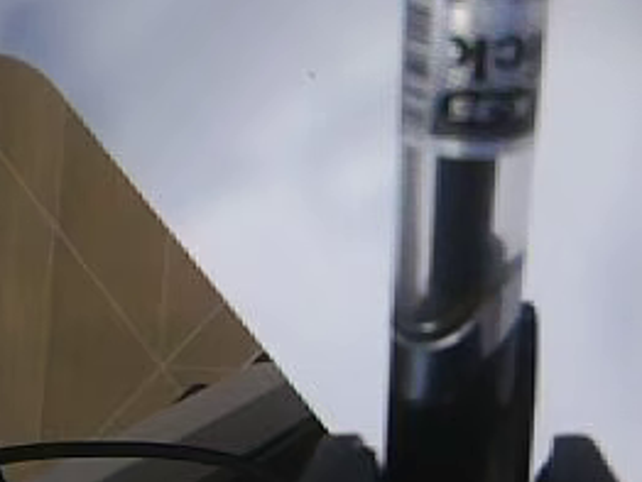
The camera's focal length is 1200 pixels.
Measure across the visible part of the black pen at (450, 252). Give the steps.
Actual span ≈ 1.0 cm
Edges: (397, 250), (522, 257)
Span in the image = √((522 − 397)² + (257 − 250)²) = 125 px
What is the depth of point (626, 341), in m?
0.362
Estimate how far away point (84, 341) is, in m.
1.373
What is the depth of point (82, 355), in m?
1.373
